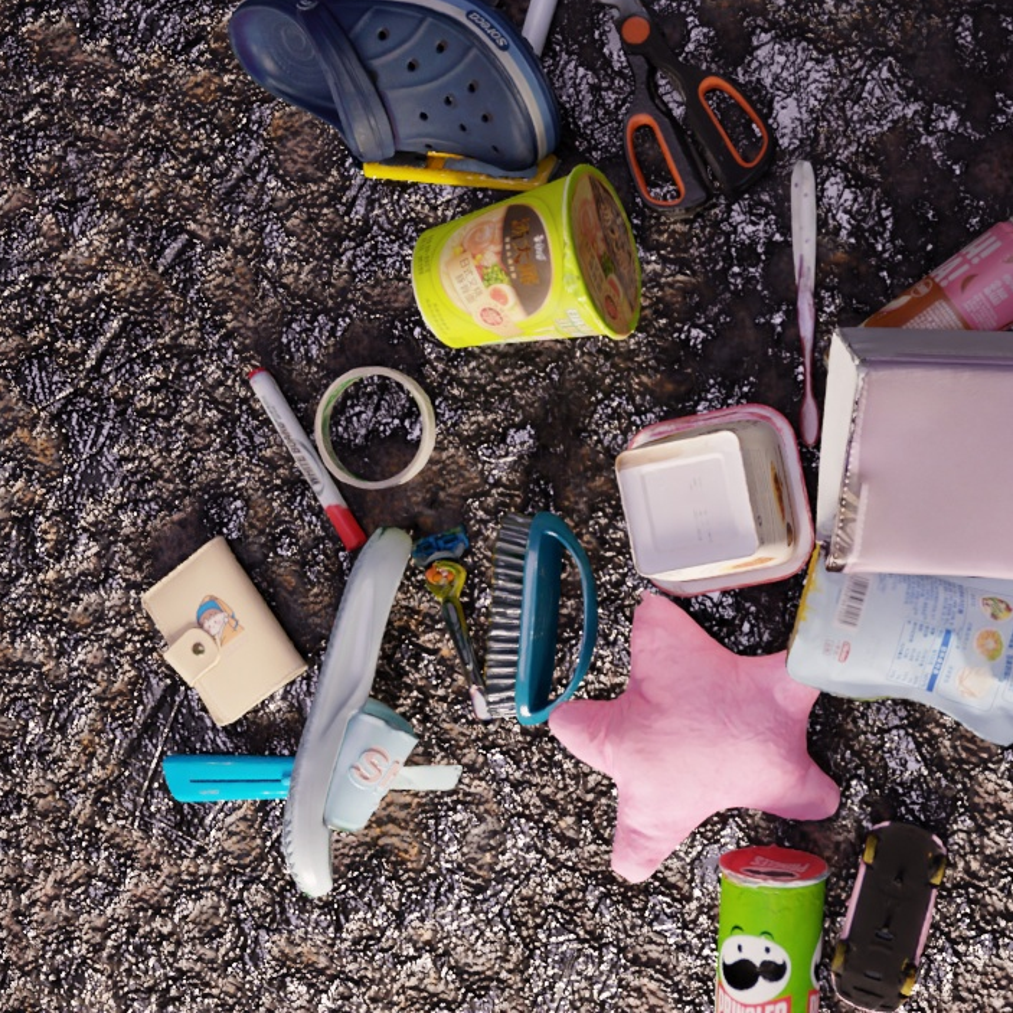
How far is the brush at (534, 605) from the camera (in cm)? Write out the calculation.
Opposite edges: (551, 512), (532, 725)
True span across the view ≈ 14.3 cm
Span in pixels = √((551 − 532)² + (725 − 512)²) = 214 px
Focal length ≈ 1320 px
Depth = focal length × true span / span in pixels = 1320 × 14.3 / 214 = 88.2 cm
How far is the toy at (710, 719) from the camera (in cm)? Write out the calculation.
Opposite edges: (548, 723), (838, 803)
True span across the view ≈ 19.4 cm
Span in pixels = √((838 − 548)² + (803 − 723)²) = 301 px
Depth = focal length × true span / span in pixels = 1320 × 19.4 / 301 = 85.1 cm
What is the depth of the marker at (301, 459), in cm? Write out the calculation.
Opposite edges: (253, 368), (359, 549)
True span across the view ≈ 14.8 cm
Span in pixels = √((359 − 253)² + (549 − 368)²) = 210 px
Depth = focal length × true span / span in pixels = 1320 × 14.8 / 210 = 93.0 cm
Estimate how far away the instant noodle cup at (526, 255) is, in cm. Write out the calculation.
Opposite edges: (411, 264), (640, 265)
True span across the view ≈ 14.9 cm
Span in pixels = √((640 − 411)² + (265 − 264)²) = 229 px
Depth = focal length × true span / span in pixels = 1320 × 14.9 / 229 = 85.9 cm
